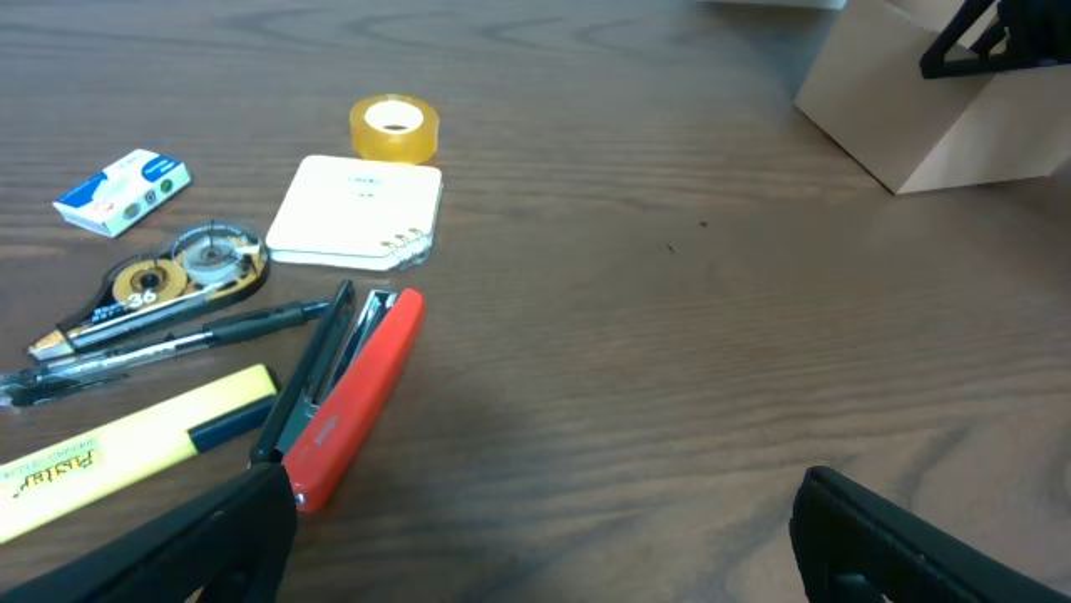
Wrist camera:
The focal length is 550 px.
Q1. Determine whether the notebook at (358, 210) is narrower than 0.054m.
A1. no

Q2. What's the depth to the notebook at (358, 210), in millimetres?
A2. 292

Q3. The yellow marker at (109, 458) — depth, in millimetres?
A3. 191

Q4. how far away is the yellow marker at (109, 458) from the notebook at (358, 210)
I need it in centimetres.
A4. 15.6

